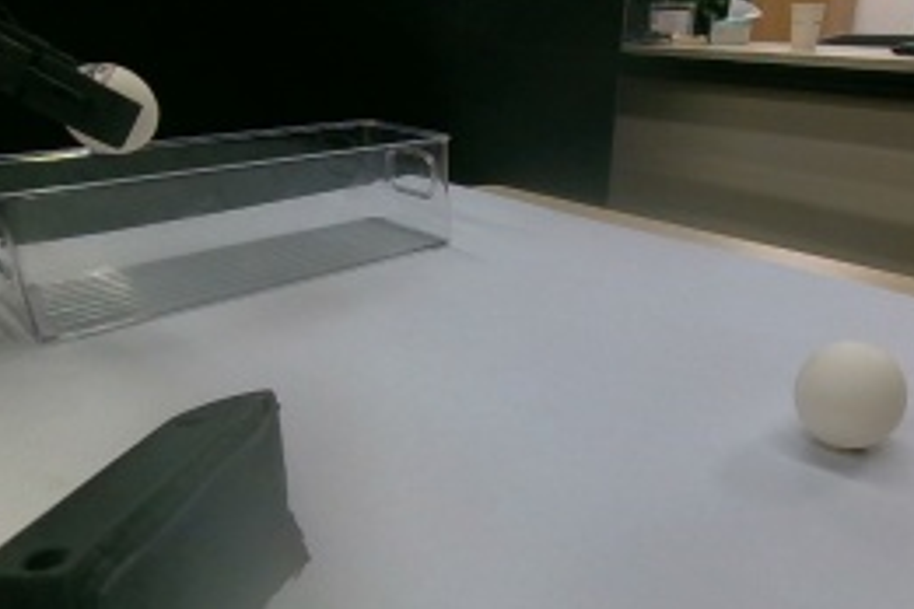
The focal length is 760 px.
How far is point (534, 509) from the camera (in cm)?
25.0
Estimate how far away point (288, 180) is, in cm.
41.9
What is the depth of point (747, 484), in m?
0.263
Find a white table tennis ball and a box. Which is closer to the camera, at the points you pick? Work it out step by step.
White table tennis ball: pixel (849, 383), depth ~ 26.5 cm
Box: pixel (162, 229), depth ~ 38.0 cm
Comparison: 26.5 < 38.0
Answer: white table tennis ball
